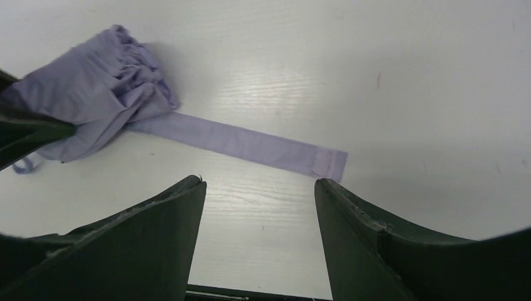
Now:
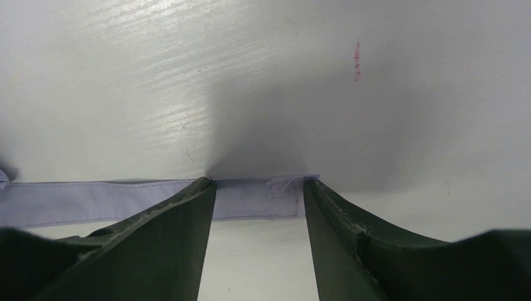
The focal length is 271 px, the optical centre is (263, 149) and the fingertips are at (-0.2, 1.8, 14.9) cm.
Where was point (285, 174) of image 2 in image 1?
[327, 146]
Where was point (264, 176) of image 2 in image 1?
[315, 144]
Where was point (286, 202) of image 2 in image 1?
[322, 165]
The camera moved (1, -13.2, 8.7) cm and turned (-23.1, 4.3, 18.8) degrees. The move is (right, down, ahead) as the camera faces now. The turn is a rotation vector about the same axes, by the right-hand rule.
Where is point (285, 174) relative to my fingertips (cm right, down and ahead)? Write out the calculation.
Same point in image 1: (327, 146)
Lens distortion: small
Corrected for the turn = (327, 146) rotated by (23.1, -4.3, -18.8) degrees = (288, 13)
Disparity in y = 13 - 174 = -161 px
Pixels from centre = 13 - 149 = -136 px
Depth = (focal length * move down - pixels from centre * move ahead) / disparity = (271 * (-13.2) - (-136) * 8.7) / (-161) = (-3577.2 - (-1183.2)) / (-161) = -2394 / (-161) = 14.9 cm
Right of the camera = (x - centre x) * depth / focal length = (285 - 263) * 14.9 / 271 = 1.2 cm
Down from the camera = (y - centre y) * depth / focal length = (174 - 149) * 14.9 / 271 = 1.4 cm
Offset = (right, down, depth) - fingertips = (1.2, 1.4, 14.9) - (-0.2, 1.8, 14.9) = (1.4, -0.4, 0.0) cm
If I closed now, would that point be between the fingertips? yes
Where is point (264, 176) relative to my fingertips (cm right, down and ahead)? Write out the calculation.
Same point in image 1: (315, 144)
Lens distortion: small
Corrected for the turn = (315, 144) rotated by (23.1, -4.3, -18.8) degrees = (275, 15)
Disparity in y = 15 - 176 = -161 px
Pixels from centre = 15 - 149 = -134 px
Depth = (focal length * move down - pixels from centre * move ahead) / disparity = (271 * (-13.2) - (-134) * 8.7) / (-161) = (-3577.2 - (-1165.8)) / (-161) = -2411.4 / (-161) = 15.0 cm
Right of the camera = (x - centre x) * depth / focal length = (264 - 263) * 15.0 / 271 = 0.1 cm
Down from the camera = (y - centre y) * depth / focal length = (176 - 149) * 15.0 / 271 = 1.5 cm
Offset = (right, down, depth) - fingertips = (0.1, 1.5, 15.0) - (-0.2, 1.8, 14.9) = (0.3, -0.3, 0.1) cm
If I closed now, would that point be between the fingertips? yes
